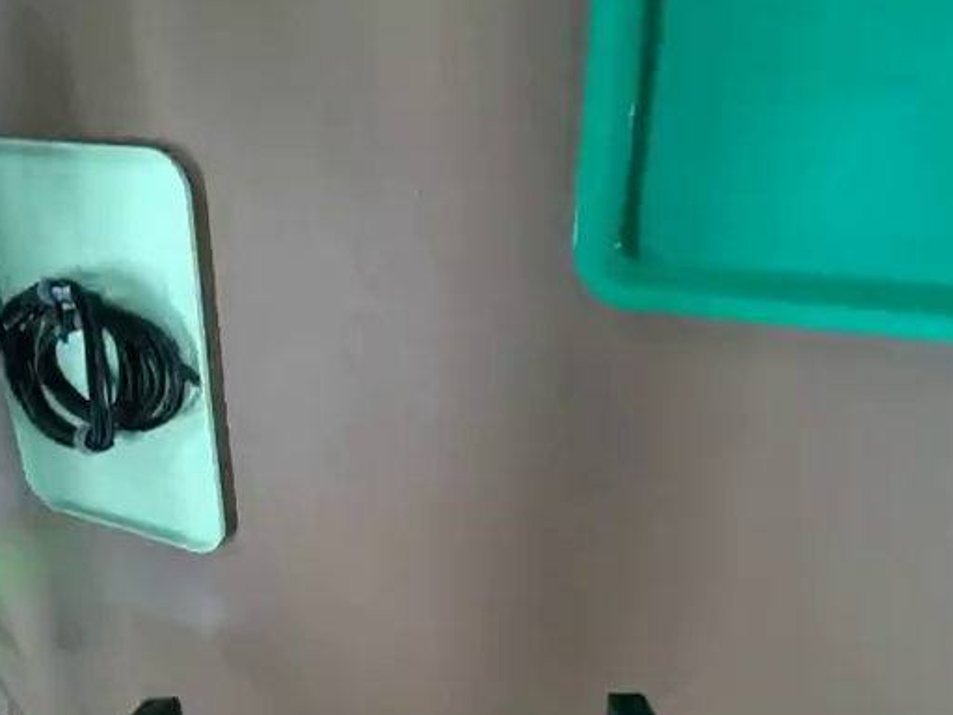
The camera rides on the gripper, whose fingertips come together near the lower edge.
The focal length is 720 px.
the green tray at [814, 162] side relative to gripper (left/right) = right
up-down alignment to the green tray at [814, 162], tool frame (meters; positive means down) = -0.18
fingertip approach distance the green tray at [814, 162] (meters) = 0.27
